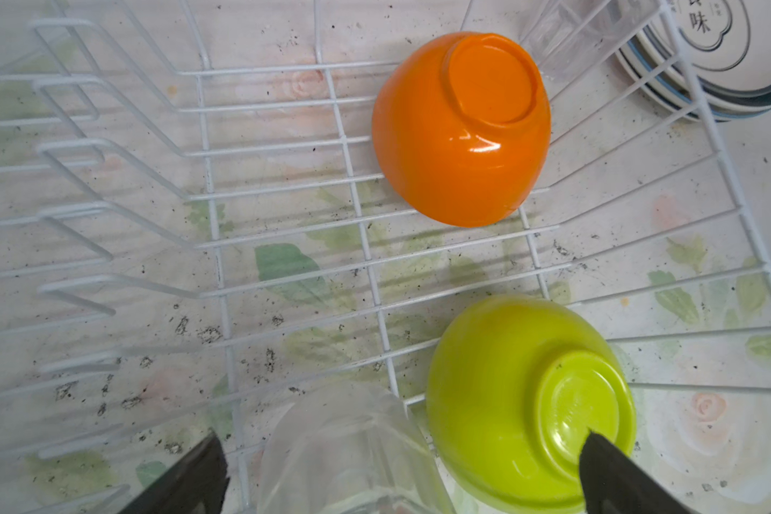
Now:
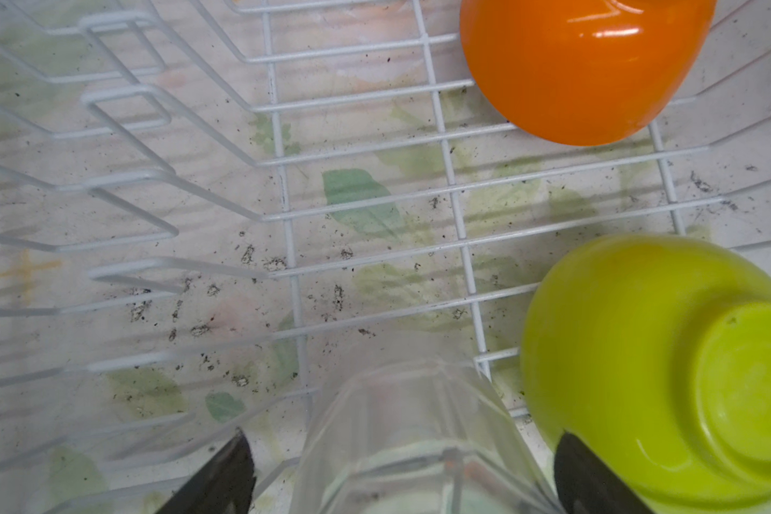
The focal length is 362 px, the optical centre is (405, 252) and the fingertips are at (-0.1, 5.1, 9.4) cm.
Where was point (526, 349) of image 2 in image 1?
[431, 394]
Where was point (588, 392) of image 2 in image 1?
[473, 427]
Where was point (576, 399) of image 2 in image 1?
[466, 432]
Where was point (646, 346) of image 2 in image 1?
[508, 388]
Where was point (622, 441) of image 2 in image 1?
[499, 462]
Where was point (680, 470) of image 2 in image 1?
[532, 478]
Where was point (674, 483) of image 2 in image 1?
[532, 490]
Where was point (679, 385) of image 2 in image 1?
[528, 416]
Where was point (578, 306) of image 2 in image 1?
[465, 359]
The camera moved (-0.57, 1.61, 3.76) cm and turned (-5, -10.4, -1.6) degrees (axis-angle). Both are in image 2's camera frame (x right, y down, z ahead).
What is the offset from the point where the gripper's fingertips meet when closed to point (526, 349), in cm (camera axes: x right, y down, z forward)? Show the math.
Same point in image 1: (431, 394)
Lens distortion: small
Corrected for the turn = (431, 394) rotated by (5, 10.4, 1.6) degrees = (493, 364)
Parallax in x = 493 − 526 = -33 px
Pixels from centre = 493 − 405 = 88 px
Depth = (focal length × move right − pixels from centre × move ahead) ÷ parallax = (362 × (-0.57) − 88 × 3.76) ÷ (-33) = (-206.34 − 330.88) ÷ (-33) = -537.22 ÷ (-33) = 16.3 cm
Right of the camera ≈ 5.5 cm
Down from the camera ≈ 4.1 cm
Offset = (right, down, depth) − fingertips = (5.5, 4.1, 16.3) − (-0.1, 5.1, 9.4) = (5.6, -1.0, 6.9) cm
Is that point where the fingertips would close? no
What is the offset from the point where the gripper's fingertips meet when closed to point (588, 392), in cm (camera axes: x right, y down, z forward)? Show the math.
Same point in image 1: (473, 427)
Lens distortion: small
Corrected for the turn = (473, 427) rotated by (5, 10.4, 1.6) degrees = (535, 400)
Parallax in x = 535 − 588 = -53 px
Pixels from centre = 535 − 405 = 130 px
Depth = (focal length × move right − pixels from centre × move ahead) ÷ parallax = (362 × (-0.57) − 130 × 3.76) ÷ (-53) = (-206.34 − 488.8) ÷ (-53) = -695.14 ÷ (-53) = 13.1 cm
Right of the camera ≈ 6.7 cm
Down from the camera ≈ 4.8 cm
Offset = (right, down, depth) − fingertips = (6.7, 4.8, 13.1) − (-0.1, 5.1, 9.4) = (6.8, -0.3, 3.7) cm
Is that point where the fingertips would close? no
